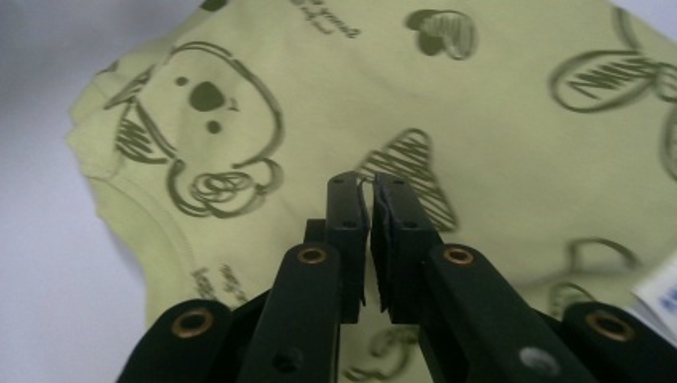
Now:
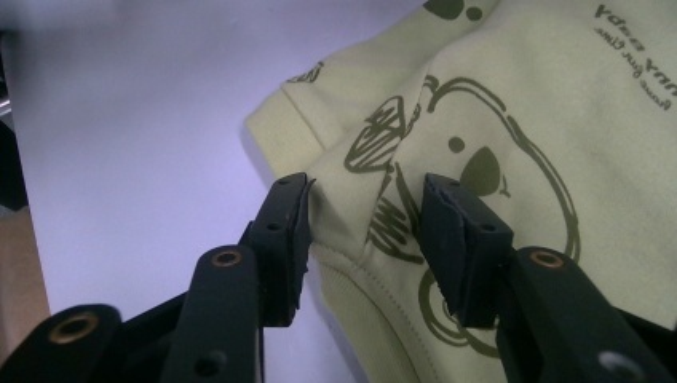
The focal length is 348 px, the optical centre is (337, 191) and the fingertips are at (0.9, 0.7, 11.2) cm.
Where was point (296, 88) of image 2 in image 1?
[101, 78]
